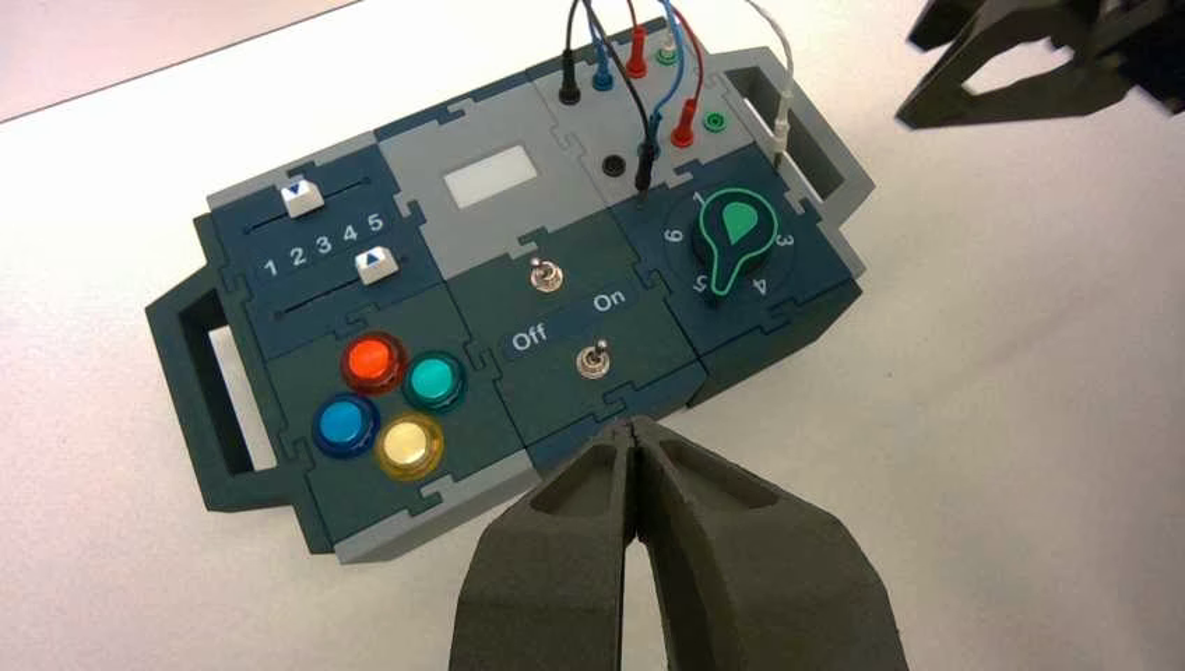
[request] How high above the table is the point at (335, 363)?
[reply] 87 mm.
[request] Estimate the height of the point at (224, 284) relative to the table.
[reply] 88 mm.
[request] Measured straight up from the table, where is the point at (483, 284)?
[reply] 88 mm.
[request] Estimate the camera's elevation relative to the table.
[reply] 385 mm.
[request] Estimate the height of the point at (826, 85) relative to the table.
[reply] 0 mm.
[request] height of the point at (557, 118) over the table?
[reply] 88 mm.
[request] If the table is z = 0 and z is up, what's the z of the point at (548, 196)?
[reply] 88 mm.
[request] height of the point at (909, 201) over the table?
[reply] 0 mm.
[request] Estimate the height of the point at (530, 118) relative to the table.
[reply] 88 mm.
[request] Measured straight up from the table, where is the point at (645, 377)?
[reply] 87 mm.
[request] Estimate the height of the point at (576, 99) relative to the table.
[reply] 90 mm.
